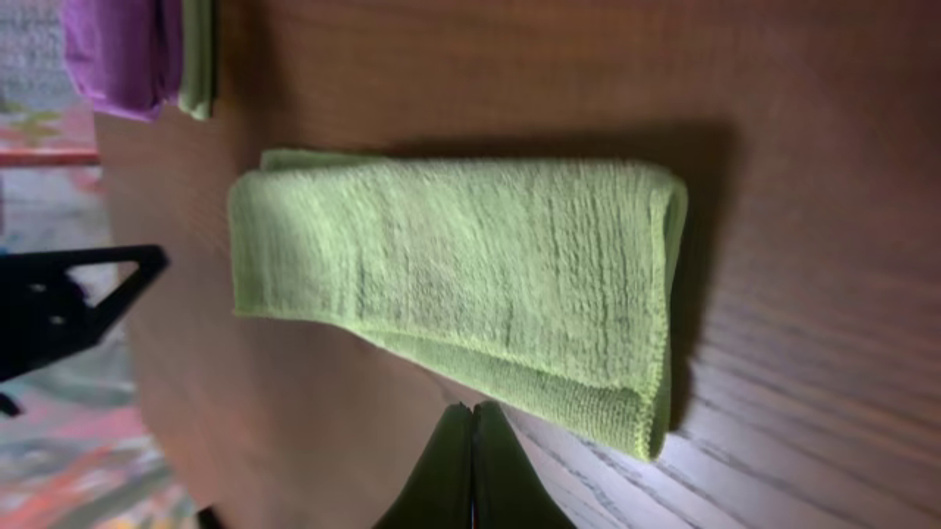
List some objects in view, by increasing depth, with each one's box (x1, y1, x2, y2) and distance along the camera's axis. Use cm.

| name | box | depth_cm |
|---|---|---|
| green cloth | [229, 151, 687, 460] | 18.1 |
| purple cloth | [62, 0, 182, 120] | 33.9 |
| green cloth | [178, 0, 215, 120] | 37.6 |

